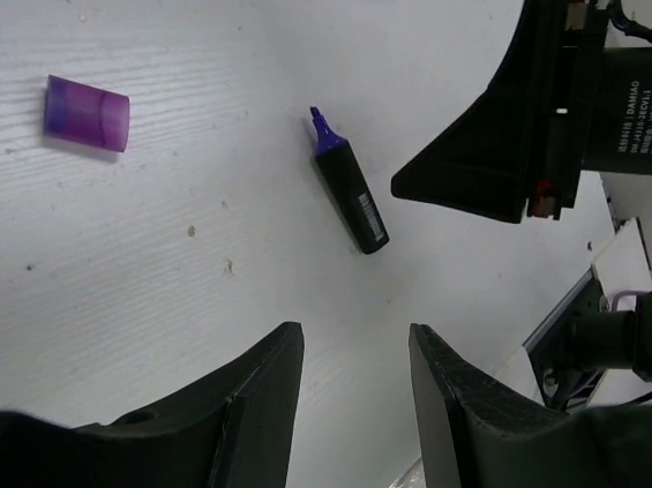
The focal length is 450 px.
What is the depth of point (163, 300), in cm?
22.0
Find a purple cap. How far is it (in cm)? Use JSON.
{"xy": [88, 115], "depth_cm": 19.2}
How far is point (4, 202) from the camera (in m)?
0.181
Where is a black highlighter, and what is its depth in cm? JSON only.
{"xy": [337, 162], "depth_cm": 28.4}
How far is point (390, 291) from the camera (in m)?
0.325
